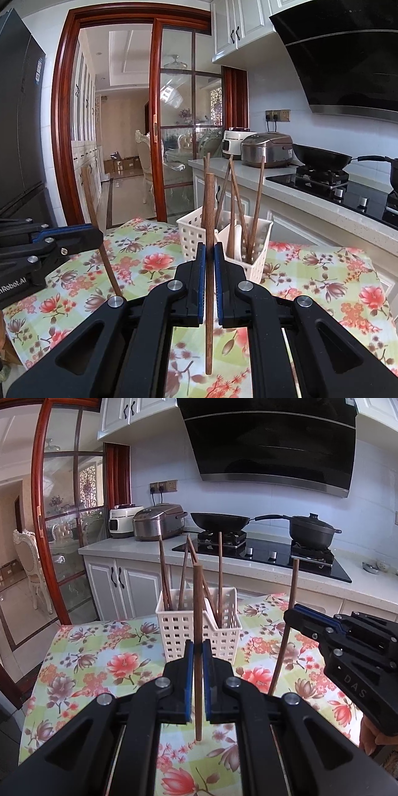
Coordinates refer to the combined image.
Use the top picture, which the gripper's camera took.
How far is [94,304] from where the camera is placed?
11.86 inches

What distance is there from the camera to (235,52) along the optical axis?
1.019 meters

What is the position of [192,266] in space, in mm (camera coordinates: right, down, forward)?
(-3, 35, 94)

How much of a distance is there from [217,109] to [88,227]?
5.621 ft

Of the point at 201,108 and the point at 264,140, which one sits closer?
the point at 264,140

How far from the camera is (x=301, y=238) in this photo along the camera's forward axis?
2.016ft

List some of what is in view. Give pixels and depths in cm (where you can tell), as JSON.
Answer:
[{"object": "pale spoon", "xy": [237, 235], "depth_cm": 33.1}, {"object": "fridge", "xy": [8, 122]}]

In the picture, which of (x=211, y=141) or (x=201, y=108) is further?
(x=211, y=141)

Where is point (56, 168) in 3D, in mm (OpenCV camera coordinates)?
(-1026, -219, 1061)

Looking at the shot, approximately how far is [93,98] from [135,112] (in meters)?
2.688

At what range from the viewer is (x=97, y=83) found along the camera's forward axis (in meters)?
3.387

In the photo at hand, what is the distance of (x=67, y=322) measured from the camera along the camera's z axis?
24.3 cm

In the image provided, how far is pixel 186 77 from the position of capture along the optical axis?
1380 mm

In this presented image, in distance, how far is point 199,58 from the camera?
1.342 meters

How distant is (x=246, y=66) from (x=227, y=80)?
24.4cm

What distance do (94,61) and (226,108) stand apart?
104.12 inches

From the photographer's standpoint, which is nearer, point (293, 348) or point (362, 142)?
point (293, 348)

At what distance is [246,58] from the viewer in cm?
112.2
